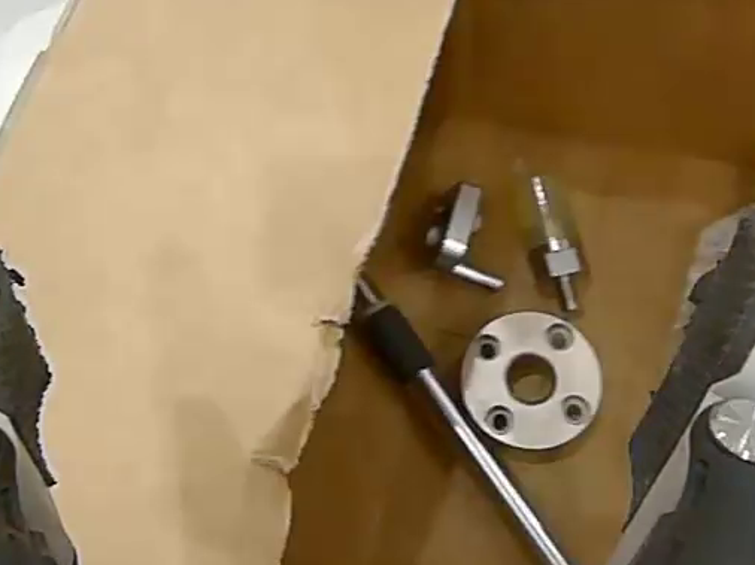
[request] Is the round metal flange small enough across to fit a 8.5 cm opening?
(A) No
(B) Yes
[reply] (B)
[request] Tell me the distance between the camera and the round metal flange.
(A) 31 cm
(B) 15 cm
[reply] (A)
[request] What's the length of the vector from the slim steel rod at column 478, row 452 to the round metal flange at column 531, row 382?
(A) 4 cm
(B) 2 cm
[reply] (A)
